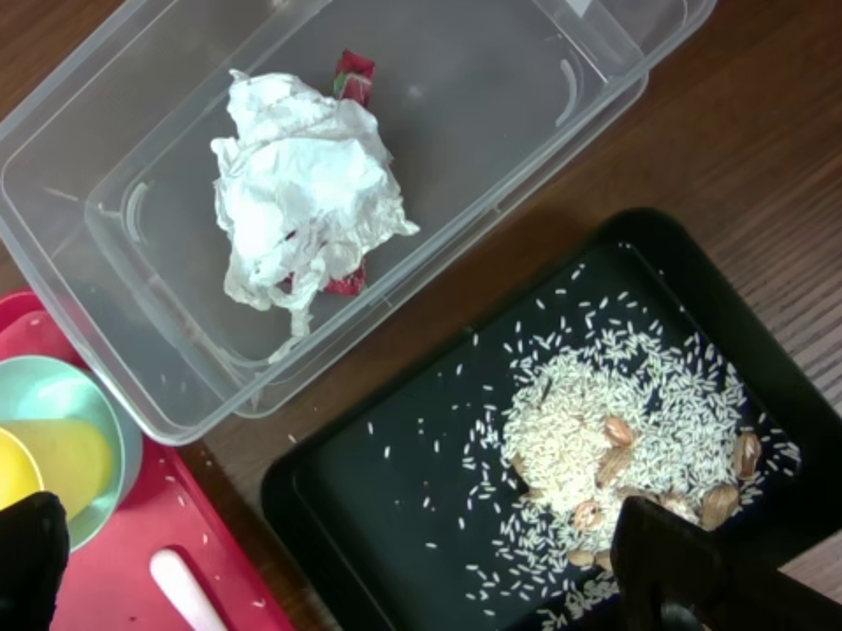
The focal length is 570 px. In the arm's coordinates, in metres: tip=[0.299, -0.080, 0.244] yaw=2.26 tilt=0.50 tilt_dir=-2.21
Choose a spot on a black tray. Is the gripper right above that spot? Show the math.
Black tray: pixel (392, 584)
Going straight down, the gripper lands at: (397, 392)
Error right in the picture ≈ -0.004 m
Error up in the picture ≈ -0.116 m
Picture right, in the arm's axes = (cos(yaw), sin(yaw)) = (cos(2.26), sin(2.26)) = (-0.636, 0.772)
Picture up, in the arm's axes = (-sin(yaw), cos(yaw)) = (-0.772, -0.636)
Move = error right × picture right + error up × picture up = -0.004 × (-0.636, 0.772) + (-0.116) × (-0.772, -0.636) = (0.092, 0.071) m
Target = tip + move = (0.299, -0.080) + (0.092, 0.071) = (0.391, -0.009) m
Length of the move = √(0.092² + 0.071²) = 0.116 m
Lined up (within 0.02 m)? 0.116 ≥ 0.02, so no
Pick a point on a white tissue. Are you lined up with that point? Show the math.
White tissue: pixel (306, 185)
Going straight down, the gripper lands at: (397, 392)
Error right in the picture ≈ -0.047 m
Error up in the picture ≈ 0.116 m
Picture right, in the arm's axes = (cos(yaw), sin(yaw)) = (cos(2.26), sin(2.26)) = (-0.636, 0.772)
Picture up, in the arm's axes = (-sin(yaw), cos(yaw)) = (-0.772, -0.636)
Move = error right × picture right + error up × picture up = -0.047 × (-0.636, 0.772) + 0.116 × (-0.772, -0.636) = (-0.060, -0.110) m
Target = tip + move = (0.299, -0.080) + (-0.060, -0.110) = (0.239, -0.190) m
Length of the move = √((-0.060)² + (-0.110)²) = 0.125 m
Lined up (within 0.02 m)? 0.125 ≥ 0.02, so no
